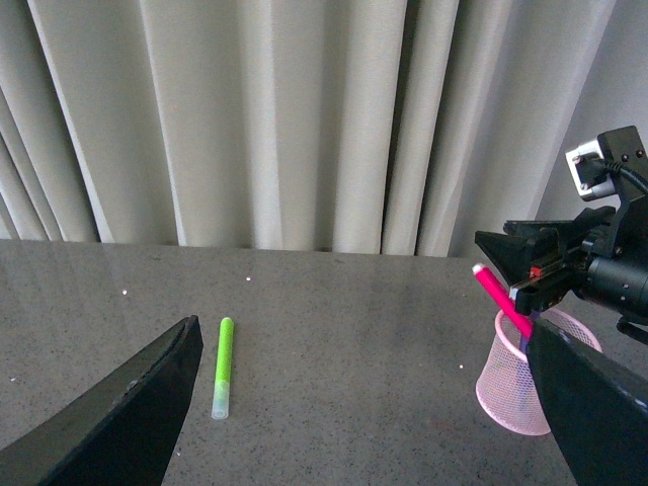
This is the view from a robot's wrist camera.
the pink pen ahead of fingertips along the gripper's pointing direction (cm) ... 17.8
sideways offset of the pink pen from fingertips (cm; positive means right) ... 11.2
